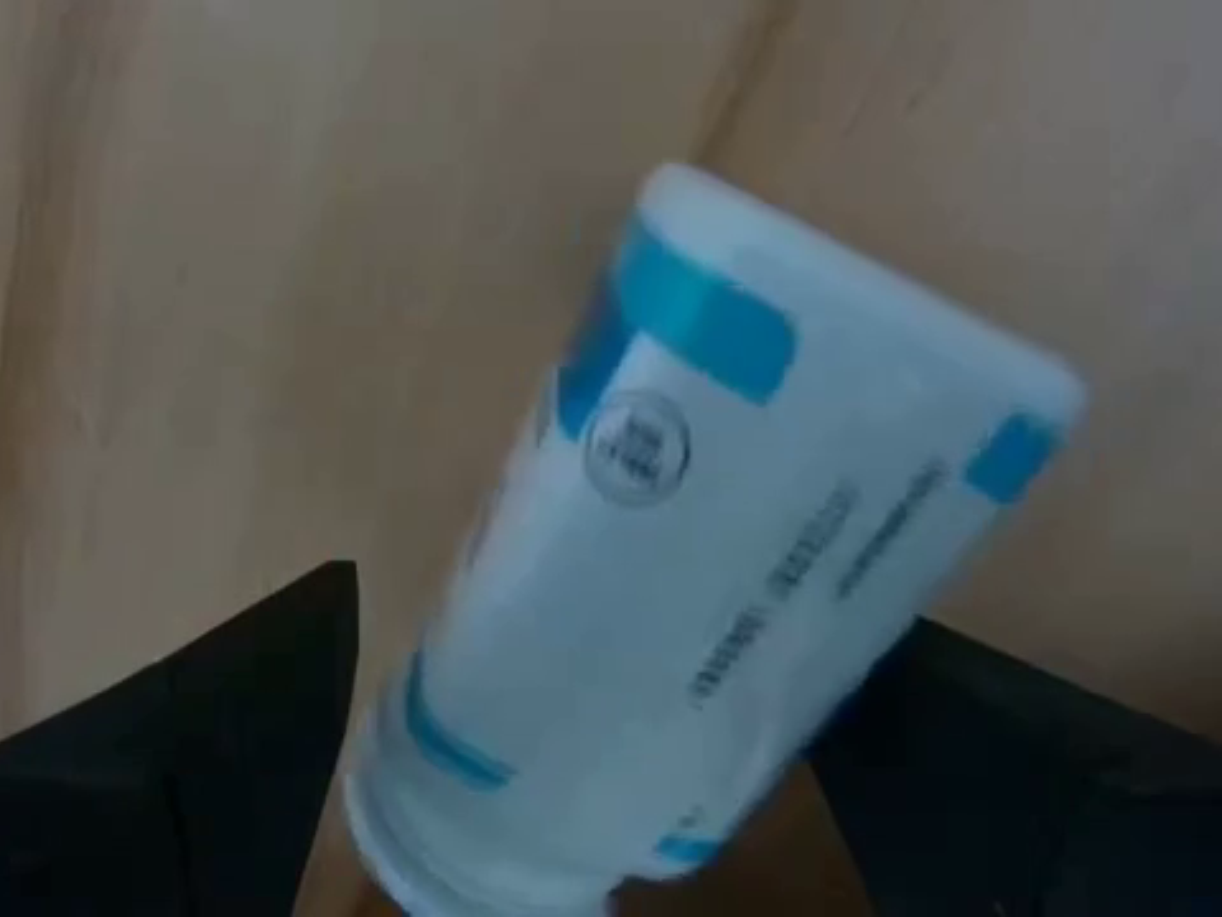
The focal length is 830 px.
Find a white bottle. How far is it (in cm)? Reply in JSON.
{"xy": [790, 434], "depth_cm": 6.5}
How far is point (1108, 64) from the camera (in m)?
0.093
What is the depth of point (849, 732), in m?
0.088
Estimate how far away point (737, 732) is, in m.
0.077
